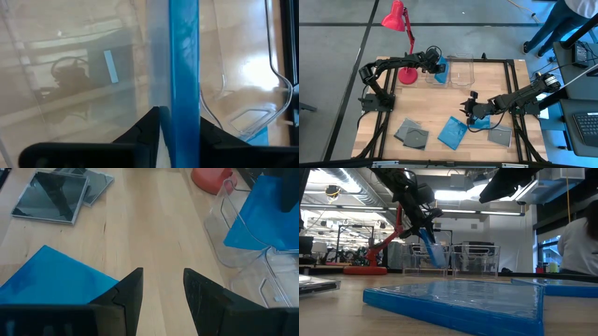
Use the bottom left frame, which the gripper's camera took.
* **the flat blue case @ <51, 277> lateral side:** left
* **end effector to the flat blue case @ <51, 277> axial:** 5.1 in
